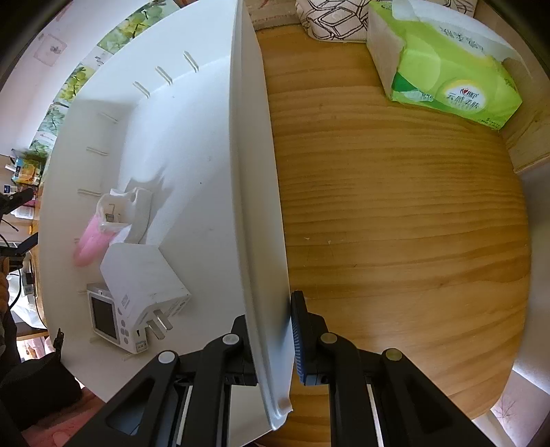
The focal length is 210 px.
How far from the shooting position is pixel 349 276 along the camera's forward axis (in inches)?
12.04

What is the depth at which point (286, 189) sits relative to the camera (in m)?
0.330

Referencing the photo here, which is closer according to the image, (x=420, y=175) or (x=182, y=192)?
(x=420, y=175)

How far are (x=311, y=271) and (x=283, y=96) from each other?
0.327 m

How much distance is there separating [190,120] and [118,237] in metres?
0.283

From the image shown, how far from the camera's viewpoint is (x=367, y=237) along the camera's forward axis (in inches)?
11.91

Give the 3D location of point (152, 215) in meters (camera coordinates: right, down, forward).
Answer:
(-0.253, -0.053, 0.375)

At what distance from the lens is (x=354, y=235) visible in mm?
307

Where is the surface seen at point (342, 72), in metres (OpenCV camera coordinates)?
(0.130, -0.342, 0.317)

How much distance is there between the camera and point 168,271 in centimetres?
33.7

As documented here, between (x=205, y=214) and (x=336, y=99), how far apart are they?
319 mm

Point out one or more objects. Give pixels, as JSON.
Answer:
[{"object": "white bin", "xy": [261, 241]}, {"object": "green tissue pack", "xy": [450, 72]}]

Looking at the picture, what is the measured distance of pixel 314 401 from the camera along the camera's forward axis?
0.299 meters

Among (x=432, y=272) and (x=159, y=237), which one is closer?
(x=432, y=272)

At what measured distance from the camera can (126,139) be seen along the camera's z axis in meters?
0.412

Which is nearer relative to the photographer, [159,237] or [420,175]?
[420,175]

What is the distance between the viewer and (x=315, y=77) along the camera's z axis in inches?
12.93

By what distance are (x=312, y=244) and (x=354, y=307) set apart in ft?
0.388
